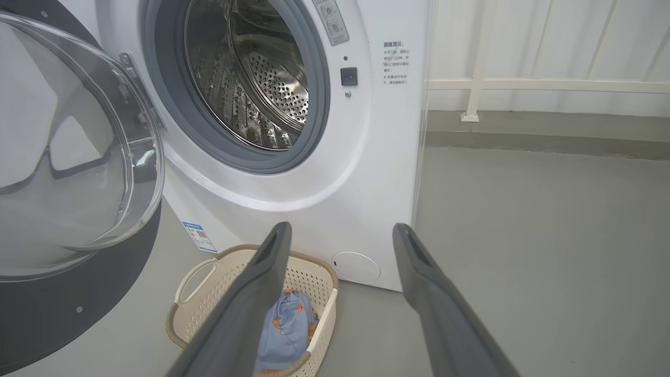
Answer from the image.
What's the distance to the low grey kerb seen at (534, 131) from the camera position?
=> 0.985 metres.
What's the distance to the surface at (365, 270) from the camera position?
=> 0.552 metres.
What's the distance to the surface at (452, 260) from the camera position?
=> 0.641 metres.
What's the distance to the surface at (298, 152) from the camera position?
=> 0.431 metres.
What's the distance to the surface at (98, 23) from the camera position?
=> 0.386 metres.
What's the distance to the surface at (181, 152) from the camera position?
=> 0.531 metres.
